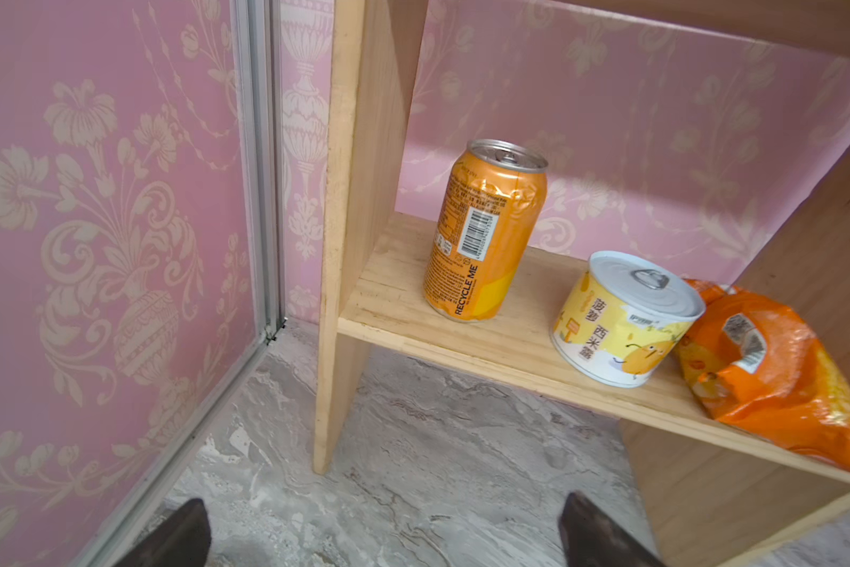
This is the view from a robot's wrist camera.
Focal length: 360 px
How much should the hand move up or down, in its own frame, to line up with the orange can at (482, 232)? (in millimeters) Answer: up: 25 millimeters
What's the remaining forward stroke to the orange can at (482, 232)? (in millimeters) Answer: 161 millimeters
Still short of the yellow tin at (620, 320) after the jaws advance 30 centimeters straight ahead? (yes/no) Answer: no
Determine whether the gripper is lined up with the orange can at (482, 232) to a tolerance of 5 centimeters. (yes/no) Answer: no
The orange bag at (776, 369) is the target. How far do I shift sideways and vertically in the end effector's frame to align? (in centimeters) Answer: right: 23.2 centimeters and down: 3.9 centimeters
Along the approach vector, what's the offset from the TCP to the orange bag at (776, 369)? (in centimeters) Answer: 11.2 centimeters
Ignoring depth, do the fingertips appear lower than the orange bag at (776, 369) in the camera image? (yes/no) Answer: yes
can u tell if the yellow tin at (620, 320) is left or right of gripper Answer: right
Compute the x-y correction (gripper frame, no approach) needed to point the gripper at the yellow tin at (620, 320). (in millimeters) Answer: right: 150 millimeters and down: 23 millimeters
